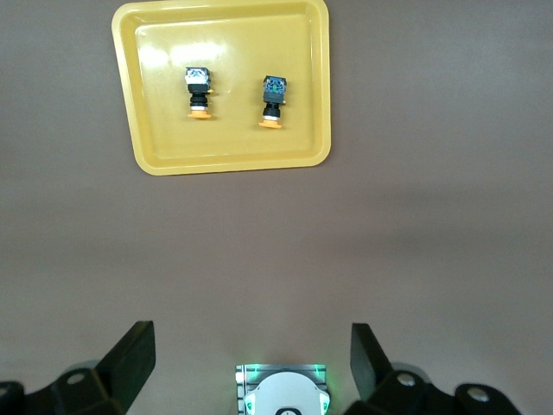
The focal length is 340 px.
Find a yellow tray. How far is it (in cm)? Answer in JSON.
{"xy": [233, 165], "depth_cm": 58.1}
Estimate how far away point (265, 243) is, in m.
0.641
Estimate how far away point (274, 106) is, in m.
0.547
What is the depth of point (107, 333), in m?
0.699
